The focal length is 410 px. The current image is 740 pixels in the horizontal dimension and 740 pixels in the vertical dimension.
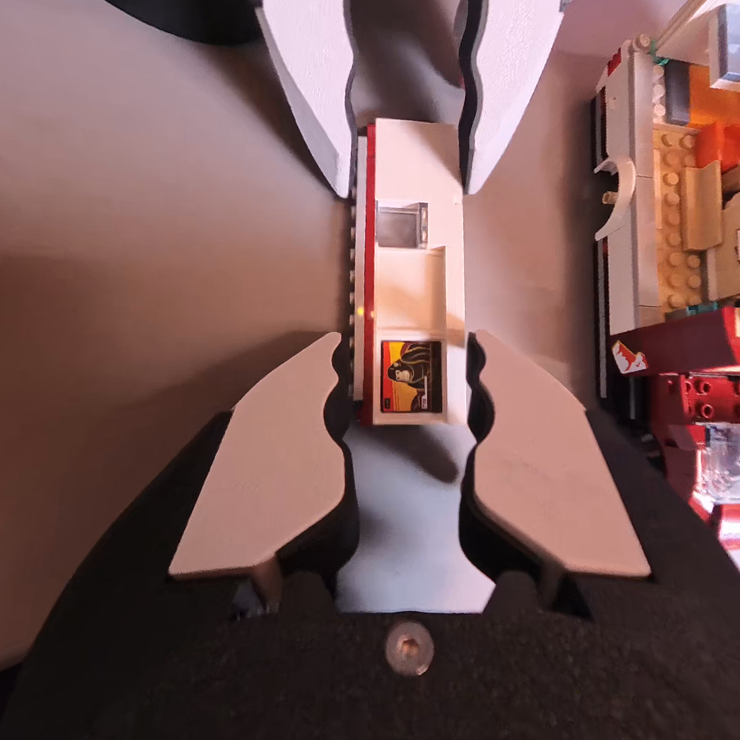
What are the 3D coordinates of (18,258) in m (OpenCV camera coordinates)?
(-0.112, -0.037, 0.146)

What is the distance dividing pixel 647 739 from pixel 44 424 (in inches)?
6.59

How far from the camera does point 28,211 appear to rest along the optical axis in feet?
0.482

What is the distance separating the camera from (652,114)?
139 mm

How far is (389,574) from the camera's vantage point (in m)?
0.145

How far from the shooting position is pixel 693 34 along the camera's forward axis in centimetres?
13.0

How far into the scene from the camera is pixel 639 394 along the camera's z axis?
0.139 meters

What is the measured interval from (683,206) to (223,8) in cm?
18.1

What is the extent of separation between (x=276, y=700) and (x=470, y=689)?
2.2 centimetres

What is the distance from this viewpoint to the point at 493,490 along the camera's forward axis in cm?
7.3

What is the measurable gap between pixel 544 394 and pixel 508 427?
0.017m

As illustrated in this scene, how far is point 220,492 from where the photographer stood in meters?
0.078

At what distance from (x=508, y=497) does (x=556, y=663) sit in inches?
1.08

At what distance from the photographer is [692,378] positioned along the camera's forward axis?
5.20 inches

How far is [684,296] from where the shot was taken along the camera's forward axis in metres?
0.141

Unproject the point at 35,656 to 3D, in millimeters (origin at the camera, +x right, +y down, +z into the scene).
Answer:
(-42, 37, 58)

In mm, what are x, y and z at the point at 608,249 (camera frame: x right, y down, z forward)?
(96, -48, 150)
